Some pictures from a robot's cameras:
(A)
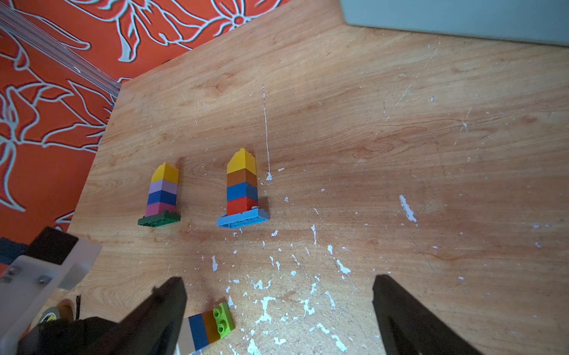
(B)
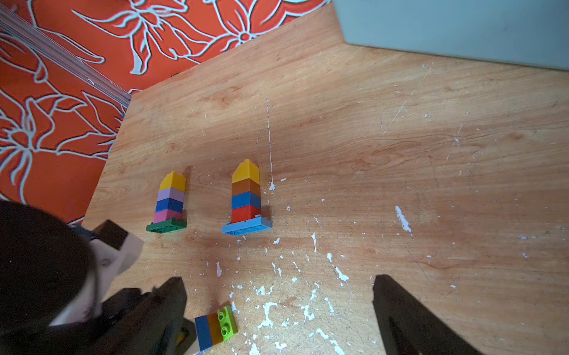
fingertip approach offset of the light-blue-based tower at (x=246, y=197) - 18cm.
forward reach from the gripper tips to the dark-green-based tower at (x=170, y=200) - 24cm.
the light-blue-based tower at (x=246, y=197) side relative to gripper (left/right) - Left.
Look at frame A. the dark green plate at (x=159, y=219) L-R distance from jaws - 20cm left.
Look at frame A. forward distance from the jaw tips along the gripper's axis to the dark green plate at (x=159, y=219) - 20cm.
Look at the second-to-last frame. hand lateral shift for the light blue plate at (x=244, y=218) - 5cm left.
